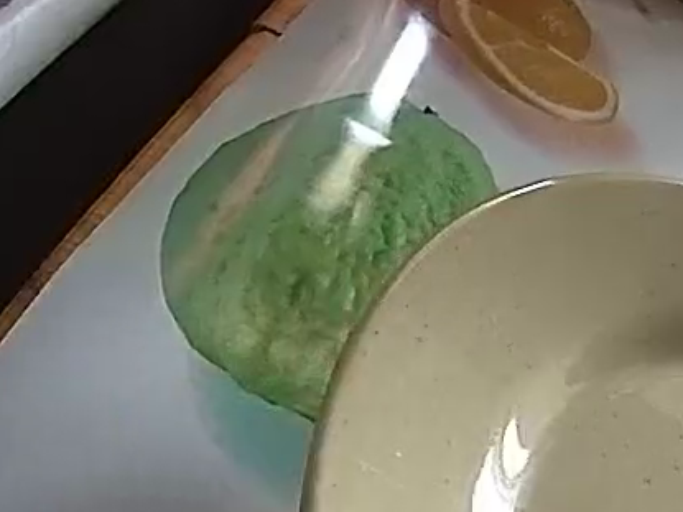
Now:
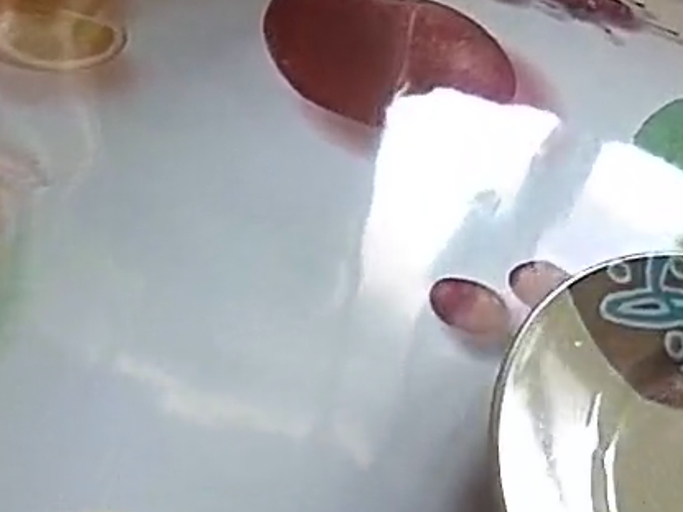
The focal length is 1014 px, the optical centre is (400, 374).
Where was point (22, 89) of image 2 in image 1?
[531, 130]
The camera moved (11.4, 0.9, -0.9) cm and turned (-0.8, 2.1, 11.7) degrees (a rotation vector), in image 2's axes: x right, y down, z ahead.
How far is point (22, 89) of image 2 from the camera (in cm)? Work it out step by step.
In image 1: (531, 130)
Lens distortion: too large to triangulate
Estimated depth: about 25.5 cm
